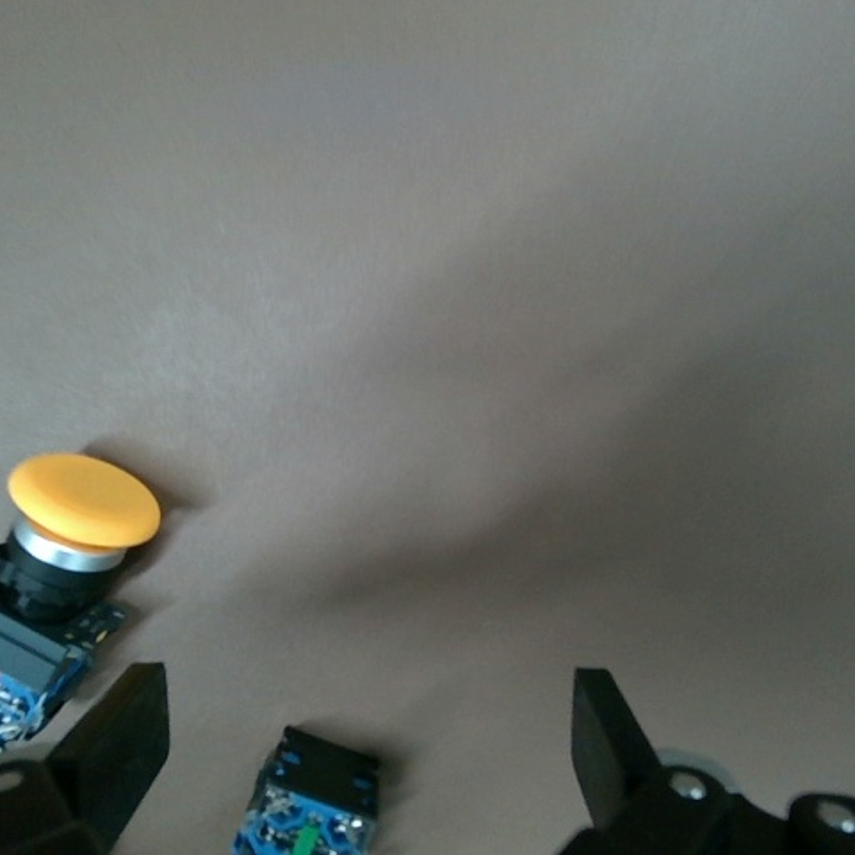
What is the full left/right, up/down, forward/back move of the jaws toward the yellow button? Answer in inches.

2.9 inches to the left / 1.5 inches up / 0.8 inches forward

